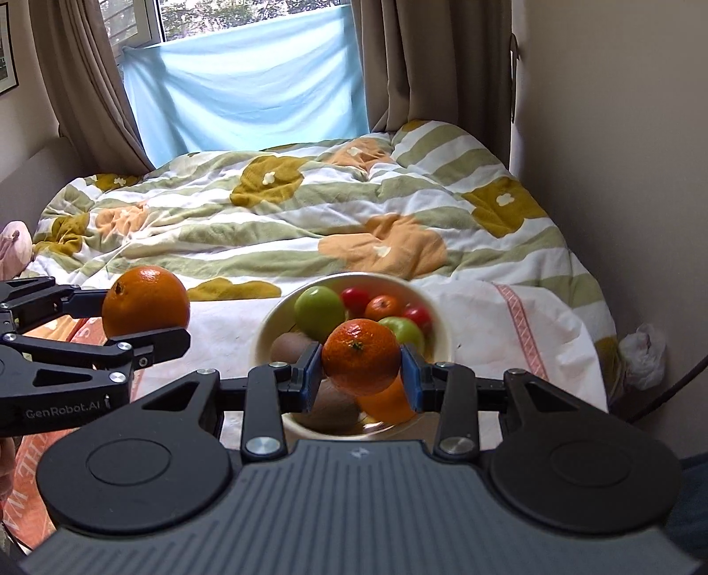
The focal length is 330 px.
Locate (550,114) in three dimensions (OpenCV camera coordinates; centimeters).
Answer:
(66.2, -54.7, 90.2)

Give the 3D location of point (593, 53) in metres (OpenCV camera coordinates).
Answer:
(0.654, -0.611, 0.582)

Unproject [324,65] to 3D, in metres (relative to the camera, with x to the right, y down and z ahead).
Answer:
(-0.148, -0.912, 1.240)

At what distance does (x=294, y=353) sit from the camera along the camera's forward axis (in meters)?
0.299

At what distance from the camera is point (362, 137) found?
1.203 metres

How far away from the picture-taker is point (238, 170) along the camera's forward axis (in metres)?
1.048

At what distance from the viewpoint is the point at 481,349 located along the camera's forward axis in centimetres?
33.1

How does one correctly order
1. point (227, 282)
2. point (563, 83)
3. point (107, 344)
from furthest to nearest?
point (563, 83) → point (227, 282) → point (107, 344)

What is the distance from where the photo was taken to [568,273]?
572mm

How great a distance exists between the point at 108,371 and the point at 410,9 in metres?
1.230

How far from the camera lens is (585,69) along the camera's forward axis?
0.642 meters

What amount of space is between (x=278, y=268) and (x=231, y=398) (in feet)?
2.119

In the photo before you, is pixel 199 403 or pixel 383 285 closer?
pixel 199 403

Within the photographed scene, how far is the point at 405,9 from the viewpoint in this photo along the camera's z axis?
843mm

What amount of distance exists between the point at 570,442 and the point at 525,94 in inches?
53.40

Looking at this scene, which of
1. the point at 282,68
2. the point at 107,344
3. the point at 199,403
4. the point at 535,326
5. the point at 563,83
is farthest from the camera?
the point at 282,68

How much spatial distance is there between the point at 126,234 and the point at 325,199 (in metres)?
0.689

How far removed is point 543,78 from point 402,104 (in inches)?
21.04

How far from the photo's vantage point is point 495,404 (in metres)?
0.085

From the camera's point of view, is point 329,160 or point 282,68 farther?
point 282,68

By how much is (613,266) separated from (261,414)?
3.235 ft

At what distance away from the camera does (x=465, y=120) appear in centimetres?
121.8
